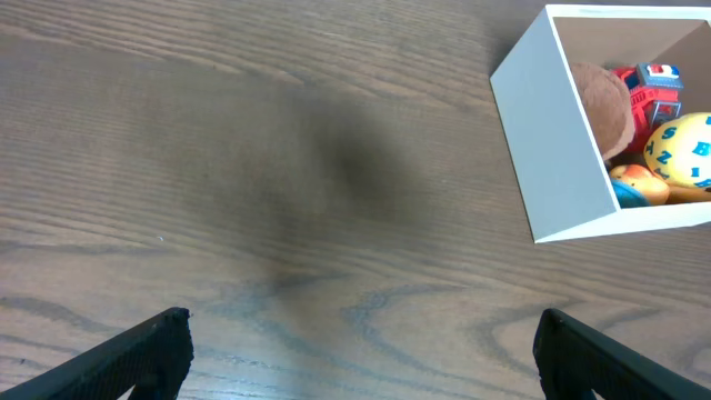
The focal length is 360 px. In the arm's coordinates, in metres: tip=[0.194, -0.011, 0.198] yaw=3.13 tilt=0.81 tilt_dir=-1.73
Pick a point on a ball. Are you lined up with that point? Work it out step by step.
Ball: pixel (678, 149)
Going straight down, the gripper lands at: (318, 328)
Gap right in the picture ≈ 0.283 m
Gap up in the picture ≈ 0.140 m
Picture right, in the arm's axes = (cos(yaw), sin(yaw)) = (cos(3.13), sin(3.13)) = (-1.000, 0.012)
Picture up, in the arm's axes = (-sin(yaw), cos(yaw)) = (-0.012, -1.000)
Move = gap right × picture right + gap up × picture up = 0.283 × (-1.000, 0.012) + 0.140 × (-0.012, -1.000) = (-0.285, -0.137) m
Target = tip + move = (0.194, -0.011) + (-0.285, -0.137) = (-0.091, -0.148) m
Distance to move = √((-0.285)² + (-0.137)²) = 0.316 m
Lined up (within 0.02 m)? 0.316 ≥ 0.02, so no
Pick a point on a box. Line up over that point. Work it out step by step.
Box: pixel (606, 35)
Going straight down, the gripper lands at: (318, 328)
Gap right in the picture ≈ 0.260 m
Gap up in the picture ≈ 0.268 m
Picture right, in the arm's axes = (cos(yaw), sin(yaw)) = (cos(3.13), sin(3.13)) = (-1.000, 0.012)
Picture up, in the arm's axes = (-sin(yaw), cos(yaw)) = (-0.012, -1.000)
Move = gap right × picture right + gap up × picture up = 0.260 × (-1.000, 0.012) + 0.268 × (-0.012, -1.000) = (-0.263, -0.265) m
Target = tip + move = (0.194, -0.011) + (-0.263, -0.265) = (-0.069, -0.276) m
Distance to move = √((-0.263)² + (-0.265)²) = 0.373 m
Lined up to begin with (within 0.02 m)? 0.373 ≥ 0.02, so no
